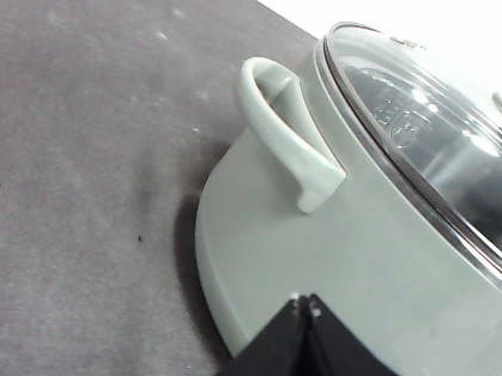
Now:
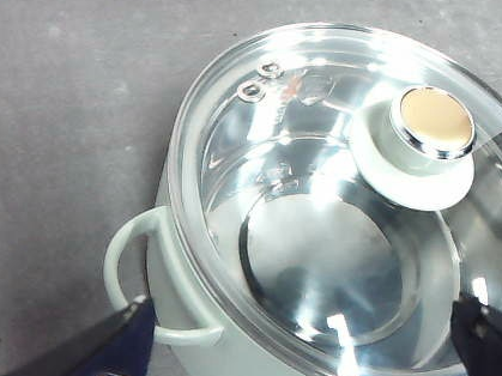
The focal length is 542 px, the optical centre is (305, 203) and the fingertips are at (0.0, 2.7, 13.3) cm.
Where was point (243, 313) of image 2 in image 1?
[388, 152]
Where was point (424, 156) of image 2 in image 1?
out of view
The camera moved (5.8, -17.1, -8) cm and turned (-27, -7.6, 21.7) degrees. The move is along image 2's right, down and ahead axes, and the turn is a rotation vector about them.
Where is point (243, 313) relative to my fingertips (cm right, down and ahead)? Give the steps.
In image 1: (388, 152)
Lens distortion: small
Corrected for the turn = (388, 152) rotated by (27, 7.6, -21.7) degrees = (400, -193)
Disparity in y = -193 − 313 = -506 px
Pixels from centre = -193 − 203 = -396 px
Depth = (focal length × move down − pixels from centre × move ahead) ÷ disparity = (542 × (-17.1) − (-396) × (-8)) ÷ (-506) = (-9268.2 − 3168) ÷ (-506) = -12436.2 ÷ (-506) = 24.6 cm
Right of the camera = (x − centre x) × depth ÷ focal length = (243 − 305) × 24.6 ÷ 542 = -2.8 cm
Down from the camera = (y − centre y) × depth ÷ focal length = (313 − 203) × 24.6 ÷ 542 = 5.0 cm
Offset = (right, down, depth) − fingertips = (-2.8, 5.0, 24.6) − (0.0, 2.7, 13.3) = (-2.8, 2.3, 11.3) cm
Between the fingers? no
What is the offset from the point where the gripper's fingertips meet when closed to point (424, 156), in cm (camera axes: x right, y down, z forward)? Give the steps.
In image 1: out of view, so can't triangulate
Estimated depth ≈ 25.8 cm
Right of the camera = (x − centre x) × depth ÷ focal length = (424 − 305) × 25.8 ÷ 542 = 5.7 cm
Down from the camera = (y − centre y) × depth ÷ focal length = (156 − 203) × 25.8 ÷ 542 = -2.2 cm
Offset = (right, down, depth) − fingertips = (5.7, -2.2, 25.8) − (0.0, 2.7, 13.3) = (5.7, -4.9, 12.5) cm
Between the fingers? no
